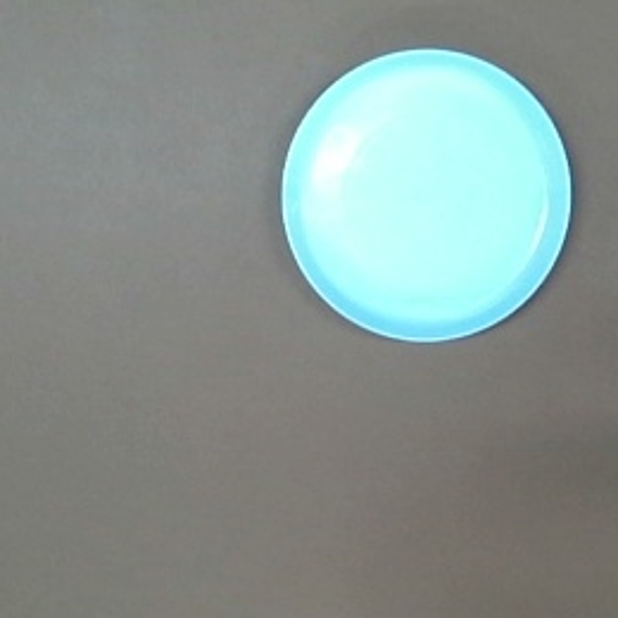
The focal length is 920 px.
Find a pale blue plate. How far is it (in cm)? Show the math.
Location: (426, 181)
Opposite edges: (426, 51), (426, 341)
Span in the image = 341 − 51 = 290 px
Actual span ≈ 18.6 cm
Depth = focal length × actual span / span in the image = 920 × 18.6 / 290 = 59.0 cm
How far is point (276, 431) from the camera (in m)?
0.638
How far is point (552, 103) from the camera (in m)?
0.598
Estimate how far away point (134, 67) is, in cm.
60.6
